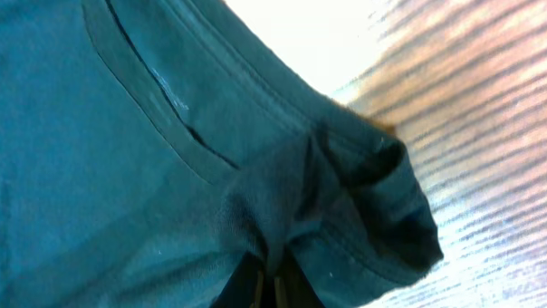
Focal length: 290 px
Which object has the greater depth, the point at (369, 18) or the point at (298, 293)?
the point at (369, 18)
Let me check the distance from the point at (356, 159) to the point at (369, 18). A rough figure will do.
58 mm
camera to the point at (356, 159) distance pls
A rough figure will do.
131 mm
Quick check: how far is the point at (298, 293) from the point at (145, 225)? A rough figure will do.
135 mm
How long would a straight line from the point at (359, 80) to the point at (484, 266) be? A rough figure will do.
99 mm
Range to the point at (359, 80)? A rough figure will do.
122 mm
